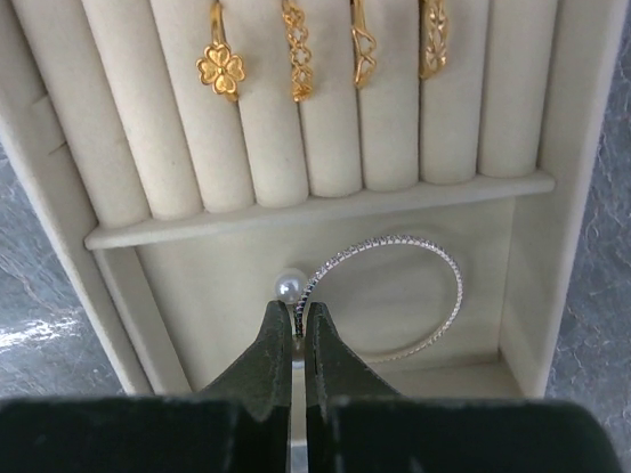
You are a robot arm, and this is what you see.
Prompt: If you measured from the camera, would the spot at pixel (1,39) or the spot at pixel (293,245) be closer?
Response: the spot at pixel (1,39)

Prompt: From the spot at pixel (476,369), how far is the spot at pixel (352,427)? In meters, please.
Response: 0.151 metres

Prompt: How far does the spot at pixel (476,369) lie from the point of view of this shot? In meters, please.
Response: 0.168 metres

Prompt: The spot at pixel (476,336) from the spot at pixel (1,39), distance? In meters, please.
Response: 0.169 metres

